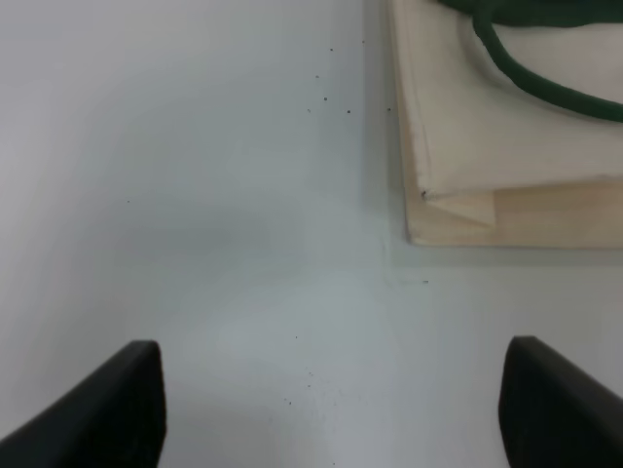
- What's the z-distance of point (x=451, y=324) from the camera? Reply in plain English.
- The estimated depth of point (x=451, y=324) from the camera is 15.4in.
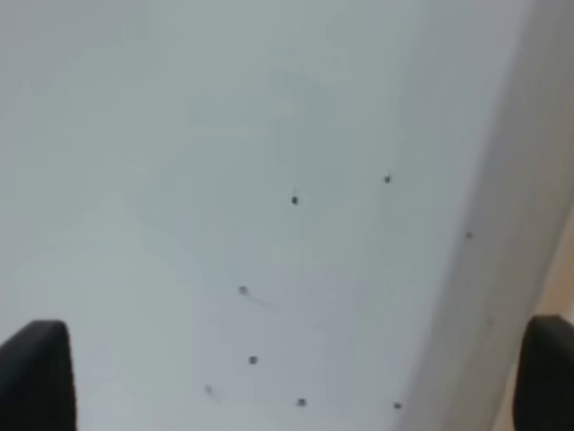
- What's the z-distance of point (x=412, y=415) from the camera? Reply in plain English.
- The estimated depth of point (x=412, y=415) from the camera is 10.4in.
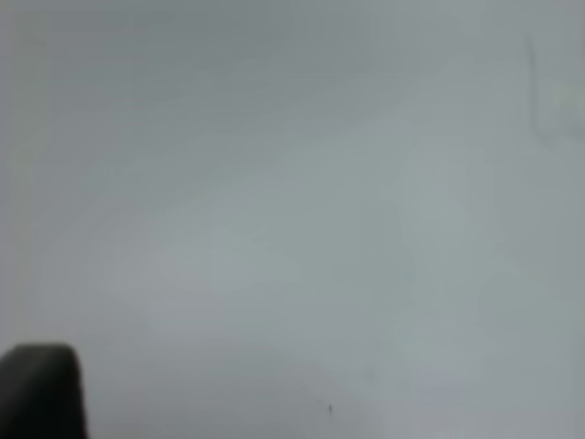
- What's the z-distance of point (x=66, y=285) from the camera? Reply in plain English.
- The estimated depth of point (x=66, y=285) from the camera is 14.9in.
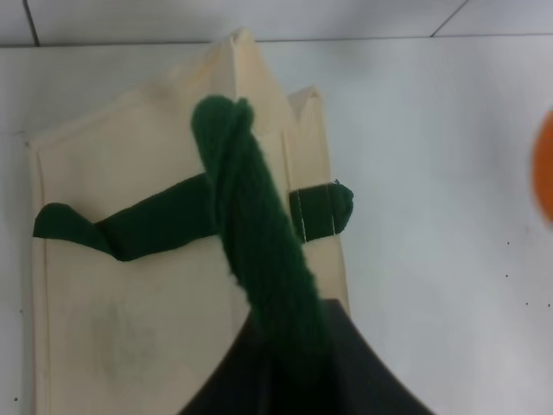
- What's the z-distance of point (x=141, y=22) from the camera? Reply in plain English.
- The estimated depth of point (x=141, y=22) from the camera is 17.7in.
